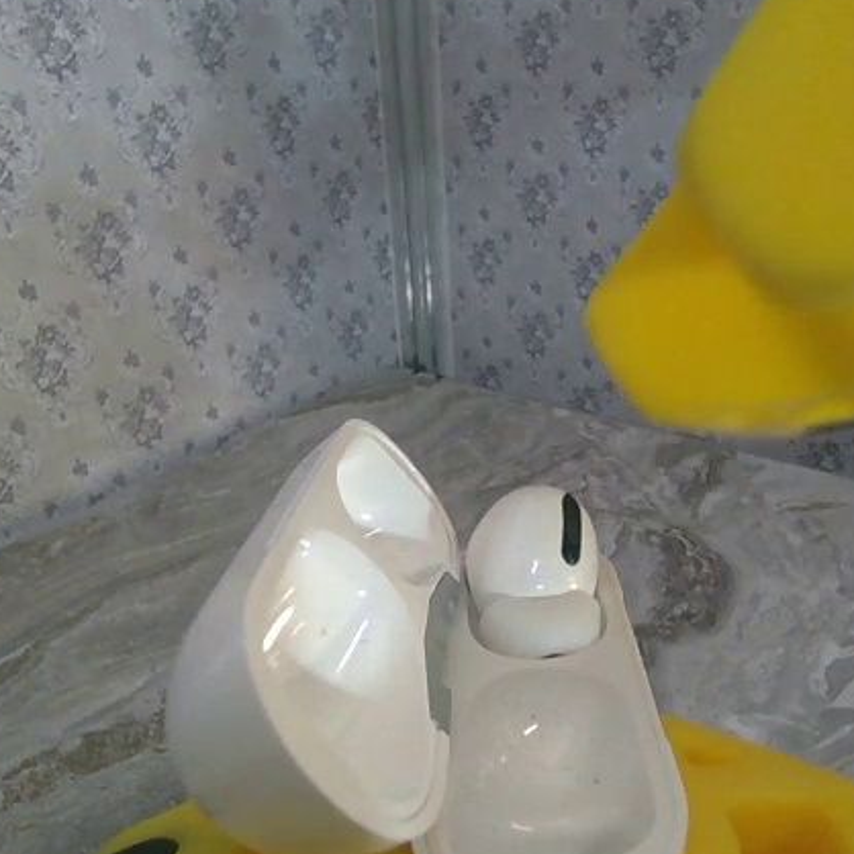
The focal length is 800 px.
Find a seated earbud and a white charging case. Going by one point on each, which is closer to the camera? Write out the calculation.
Seated earbud: at (532, 552), depth ≈ 8.2 cm
White charging case: at (346, 726), depth ≈ 5.8 cm
Comparison: 5.8 < 8.2
Closer to the camera: white charging case
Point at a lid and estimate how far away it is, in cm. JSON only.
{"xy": [309, 695], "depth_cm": 5.7}
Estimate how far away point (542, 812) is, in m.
0.061
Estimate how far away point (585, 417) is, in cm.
69.2
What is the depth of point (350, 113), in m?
0.723
